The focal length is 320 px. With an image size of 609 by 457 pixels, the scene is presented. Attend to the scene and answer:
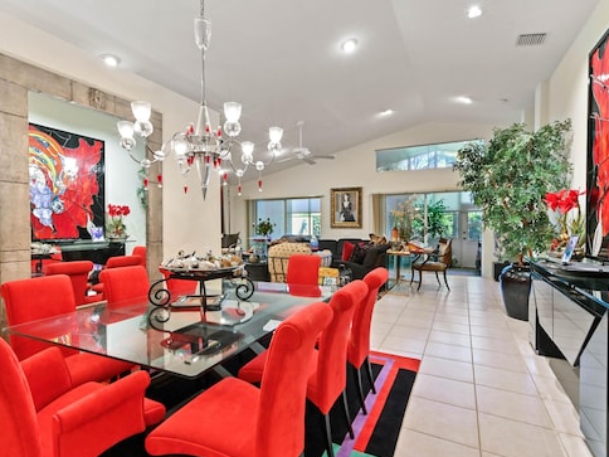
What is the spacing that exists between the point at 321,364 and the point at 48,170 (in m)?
3.05

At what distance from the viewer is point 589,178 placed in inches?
118

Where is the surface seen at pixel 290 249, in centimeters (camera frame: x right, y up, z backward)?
(-24, -34, -515)

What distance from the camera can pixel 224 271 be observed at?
7.43 feet

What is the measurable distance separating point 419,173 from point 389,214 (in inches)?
54.6

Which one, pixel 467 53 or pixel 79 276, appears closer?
pixel 79 276

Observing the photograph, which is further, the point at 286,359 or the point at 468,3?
the point at 468,3

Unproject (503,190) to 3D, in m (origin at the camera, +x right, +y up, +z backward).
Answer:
(2.37, 0.45, -3.98)

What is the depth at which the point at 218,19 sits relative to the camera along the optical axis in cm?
298

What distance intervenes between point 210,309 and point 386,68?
4.17 metres

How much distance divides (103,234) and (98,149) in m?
0.92

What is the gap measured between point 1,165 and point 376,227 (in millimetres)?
7920

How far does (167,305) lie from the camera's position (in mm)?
2490

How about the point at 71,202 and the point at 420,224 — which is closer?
the point at 71,202

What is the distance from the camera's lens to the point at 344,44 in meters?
3.88

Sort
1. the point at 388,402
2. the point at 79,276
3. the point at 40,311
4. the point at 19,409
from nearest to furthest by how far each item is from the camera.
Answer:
the point at 19,409, the point at 40,311, the point at 388,402, the point at 79,276

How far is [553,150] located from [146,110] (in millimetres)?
4120

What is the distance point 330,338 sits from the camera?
166cm

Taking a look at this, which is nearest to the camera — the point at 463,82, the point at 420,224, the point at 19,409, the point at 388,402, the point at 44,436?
the point at 19,409

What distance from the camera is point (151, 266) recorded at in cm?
366

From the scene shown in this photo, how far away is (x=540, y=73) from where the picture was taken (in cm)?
447

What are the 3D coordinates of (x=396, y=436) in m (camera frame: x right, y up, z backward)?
(0.57, -1.29, -2.04)

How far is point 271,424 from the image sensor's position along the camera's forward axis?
1.16 m
